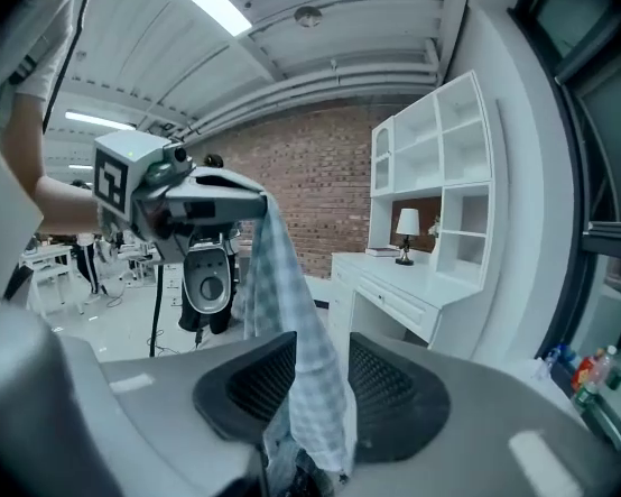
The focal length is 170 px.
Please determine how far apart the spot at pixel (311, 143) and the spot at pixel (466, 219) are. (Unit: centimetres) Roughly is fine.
170 cm

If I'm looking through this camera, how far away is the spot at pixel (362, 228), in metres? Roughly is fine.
1.67 m

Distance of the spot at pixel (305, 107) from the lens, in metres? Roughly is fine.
1.71 m

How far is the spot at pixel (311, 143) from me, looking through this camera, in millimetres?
1750 mm

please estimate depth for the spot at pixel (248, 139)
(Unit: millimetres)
2060 mm

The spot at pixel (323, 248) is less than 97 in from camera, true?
Yep

